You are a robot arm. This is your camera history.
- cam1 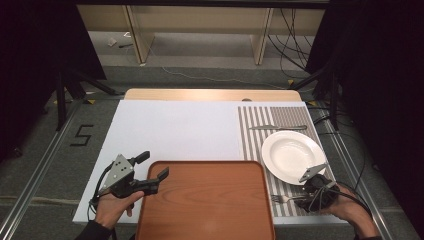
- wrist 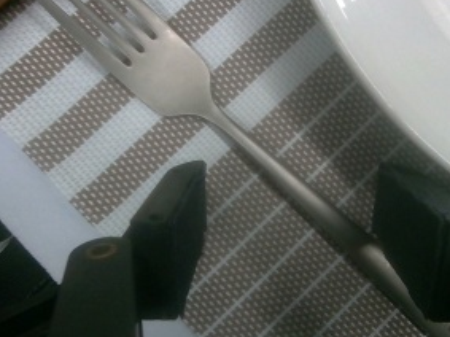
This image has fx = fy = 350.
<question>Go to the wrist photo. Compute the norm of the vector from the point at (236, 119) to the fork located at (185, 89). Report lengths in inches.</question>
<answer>0.7</answer>
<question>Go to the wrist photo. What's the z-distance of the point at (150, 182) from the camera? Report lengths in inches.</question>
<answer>4.5</answer>
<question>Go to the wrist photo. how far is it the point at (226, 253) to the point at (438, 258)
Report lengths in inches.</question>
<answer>2.5</answer>
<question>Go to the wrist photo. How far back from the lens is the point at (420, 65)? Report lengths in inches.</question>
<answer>3.2</answer>
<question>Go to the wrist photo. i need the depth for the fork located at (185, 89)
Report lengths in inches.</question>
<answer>4.4</answer>
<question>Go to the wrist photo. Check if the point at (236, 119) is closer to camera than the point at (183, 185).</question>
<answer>no</answer>
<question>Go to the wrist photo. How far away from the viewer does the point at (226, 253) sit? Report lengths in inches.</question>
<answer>4.5</answer>
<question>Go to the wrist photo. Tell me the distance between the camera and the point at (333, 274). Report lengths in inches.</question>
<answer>4.4</answer>
